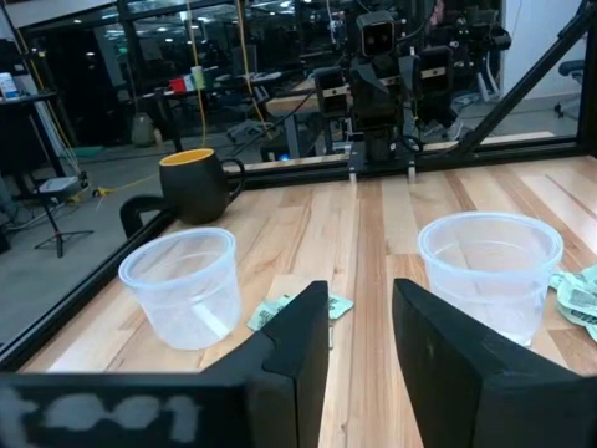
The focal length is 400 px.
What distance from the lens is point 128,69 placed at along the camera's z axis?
15.787ft

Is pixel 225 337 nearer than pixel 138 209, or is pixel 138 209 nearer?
pixel 225 337

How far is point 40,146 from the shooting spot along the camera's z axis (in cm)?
447.5

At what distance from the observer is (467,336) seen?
2.72 inches

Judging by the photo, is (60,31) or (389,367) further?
(60,31)

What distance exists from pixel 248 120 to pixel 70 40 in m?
2.284

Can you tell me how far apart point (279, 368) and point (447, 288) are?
0.820 ft

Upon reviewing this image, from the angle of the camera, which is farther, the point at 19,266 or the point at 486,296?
the point at 19,266

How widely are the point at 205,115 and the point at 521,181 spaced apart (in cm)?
445.0

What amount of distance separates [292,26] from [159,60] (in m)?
1.594

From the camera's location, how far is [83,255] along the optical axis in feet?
9.764

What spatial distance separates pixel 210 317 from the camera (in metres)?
0.371

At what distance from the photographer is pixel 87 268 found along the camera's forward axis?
275.8cm

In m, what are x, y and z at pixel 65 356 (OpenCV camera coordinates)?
(-0.229, 0.131, 0.410)

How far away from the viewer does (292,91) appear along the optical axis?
2.058 m

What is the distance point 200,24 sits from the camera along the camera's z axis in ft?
14.542

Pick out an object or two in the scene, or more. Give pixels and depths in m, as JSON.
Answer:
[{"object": "cup", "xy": [489, 274], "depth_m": 0.259}]

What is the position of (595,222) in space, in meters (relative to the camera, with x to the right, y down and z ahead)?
(0.361, -0.002, 0.461)
